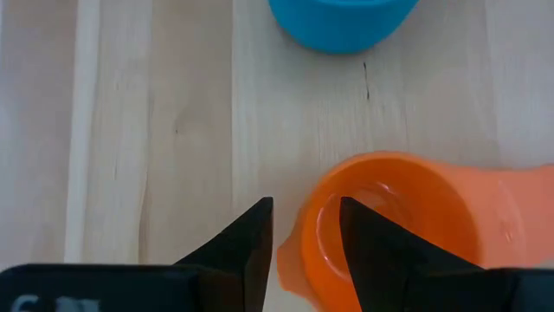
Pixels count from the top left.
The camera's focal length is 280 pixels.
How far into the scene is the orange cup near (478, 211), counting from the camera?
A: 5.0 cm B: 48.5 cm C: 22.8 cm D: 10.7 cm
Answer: D
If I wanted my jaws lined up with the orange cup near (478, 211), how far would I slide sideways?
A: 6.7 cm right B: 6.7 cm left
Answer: A
